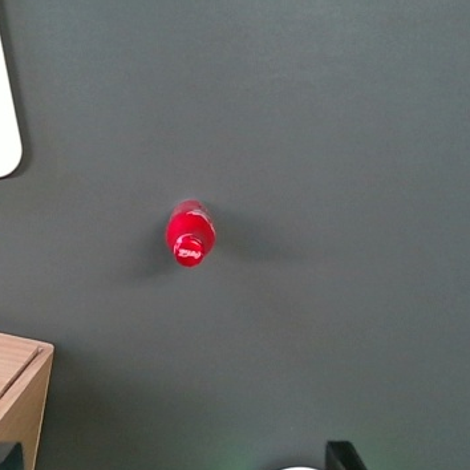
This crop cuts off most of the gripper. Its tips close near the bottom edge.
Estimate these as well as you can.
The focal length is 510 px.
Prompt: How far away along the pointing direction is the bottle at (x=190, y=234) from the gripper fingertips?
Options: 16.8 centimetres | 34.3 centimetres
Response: 34.3 centimetres

